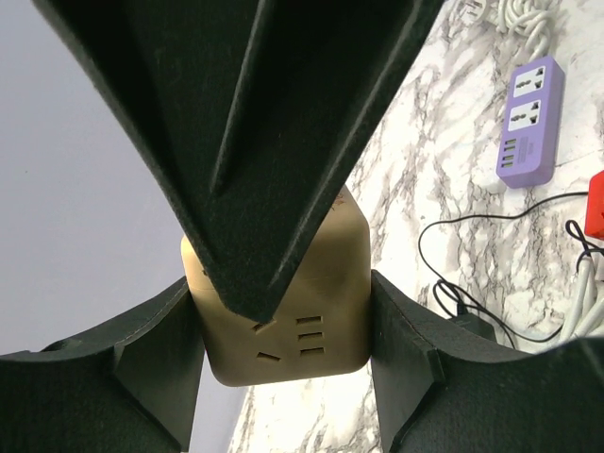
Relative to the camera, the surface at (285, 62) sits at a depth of 7 cm.
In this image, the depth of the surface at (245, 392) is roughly 71 cm.
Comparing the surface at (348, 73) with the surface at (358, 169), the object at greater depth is the surface at (358, 169).
